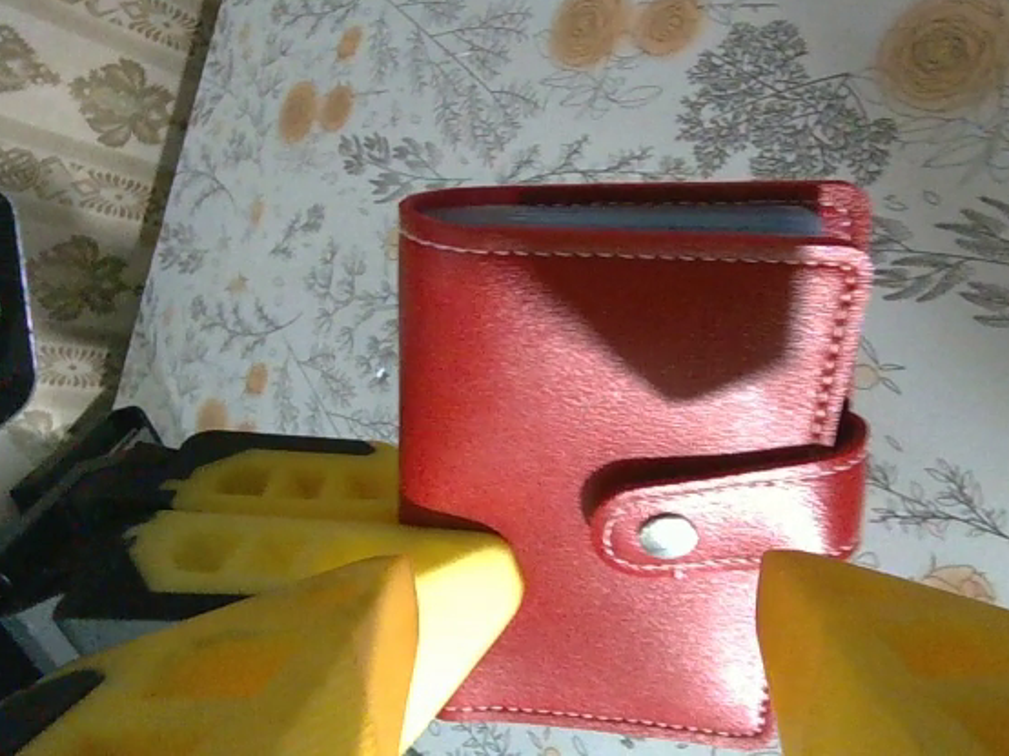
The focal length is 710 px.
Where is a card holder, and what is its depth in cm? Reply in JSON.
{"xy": [623, 392], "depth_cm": 11.3}
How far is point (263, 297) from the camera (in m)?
0.425
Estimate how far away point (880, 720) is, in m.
0.058
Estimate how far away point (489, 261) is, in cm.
10.7
